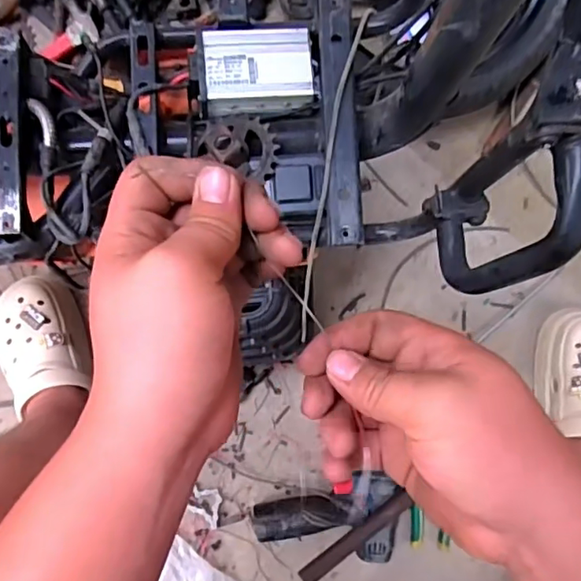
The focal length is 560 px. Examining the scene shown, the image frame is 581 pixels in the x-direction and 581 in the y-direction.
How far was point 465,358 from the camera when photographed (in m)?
0.244

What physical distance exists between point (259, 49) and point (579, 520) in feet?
1.568

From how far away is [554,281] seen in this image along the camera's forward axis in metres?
0.805

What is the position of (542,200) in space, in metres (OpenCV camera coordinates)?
(0.349, -0.122, 0.812)

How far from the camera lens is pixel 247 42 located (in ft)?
1.784

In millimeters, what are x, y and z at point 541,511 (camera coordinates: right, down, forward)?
(98, 86, 215)

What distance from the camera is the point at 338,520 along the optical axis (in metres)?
0.722

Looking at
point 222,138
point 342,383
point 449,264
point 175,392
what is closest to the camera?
point 175,392

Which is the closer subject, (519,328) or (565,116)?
(565,116)

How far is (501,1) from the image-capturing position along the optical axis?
1.138 feet

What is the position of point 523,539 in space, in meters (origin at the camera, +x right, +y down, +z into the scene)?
(0.094, 0.101, 0.222)

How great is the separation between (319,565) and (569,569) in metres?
0.520

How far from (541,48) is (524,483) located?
721 mm

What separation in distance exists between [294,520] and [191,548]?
0.532 ft

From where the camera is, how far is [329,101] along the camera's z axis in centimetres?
52.2

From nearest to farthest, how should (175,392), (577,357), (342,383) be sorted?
(175,392) < (342,383) < (577,357)

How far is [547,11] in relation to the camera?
76.6cm

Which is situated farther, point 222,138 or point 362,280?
point 362,280

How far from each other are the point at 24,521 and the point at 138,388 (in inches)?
2.83

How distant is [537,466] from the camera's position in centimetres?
21.5

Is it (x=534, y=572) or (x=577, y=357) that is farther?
(x=577, y=357)

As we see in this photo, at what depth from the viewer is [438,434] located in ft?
0.727
